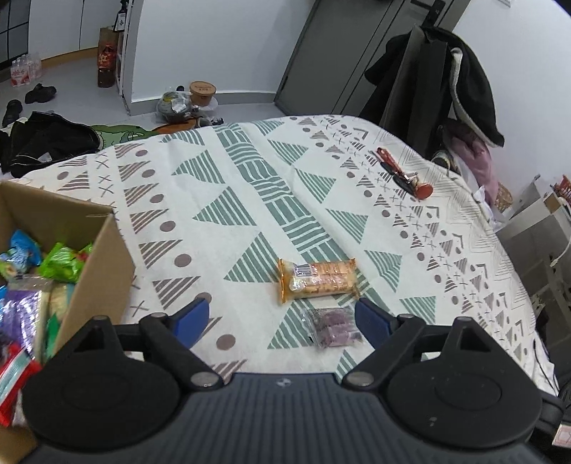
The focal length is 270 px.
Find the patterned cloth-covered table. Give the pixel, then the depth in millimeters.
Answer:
(249, 186), 359 millimeters

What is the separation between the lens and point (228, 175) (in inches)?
14.27

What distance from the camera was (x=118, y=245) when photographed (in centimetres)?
17.7

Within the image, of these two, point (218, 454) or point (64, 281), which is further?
point (64, 281)

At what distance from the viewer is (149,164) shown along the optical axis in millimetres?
317

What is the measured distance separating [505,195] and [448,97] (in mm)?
446

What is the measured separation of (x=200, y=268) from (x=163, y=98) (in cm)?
111.3

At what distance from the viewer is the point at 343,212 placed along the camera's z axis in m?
0.39

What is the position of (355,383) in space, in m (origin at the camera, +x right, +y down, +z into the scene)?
(0.019, 0.037, 0.058)

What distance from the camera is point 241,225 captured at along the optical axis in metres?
0.32

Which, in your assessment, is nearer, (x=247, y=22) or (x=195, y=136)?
(x=195, y=136)

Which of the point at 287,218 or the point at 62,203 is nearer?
the point at 62,203

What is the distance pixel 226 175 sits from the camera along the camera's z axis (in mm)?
362

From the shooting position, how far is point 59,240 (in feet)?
0.61

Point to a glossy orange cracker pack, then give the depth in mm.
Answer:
[317, 280], 275 mm

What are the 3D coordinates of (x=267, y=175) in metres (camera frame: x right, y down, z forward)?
(-0.023, -0.093, 0.387)

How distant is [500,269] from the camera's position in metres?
0.45

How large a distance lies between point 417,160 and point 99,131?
125.9 centimetres

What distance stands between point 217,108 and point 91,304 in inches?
55.81
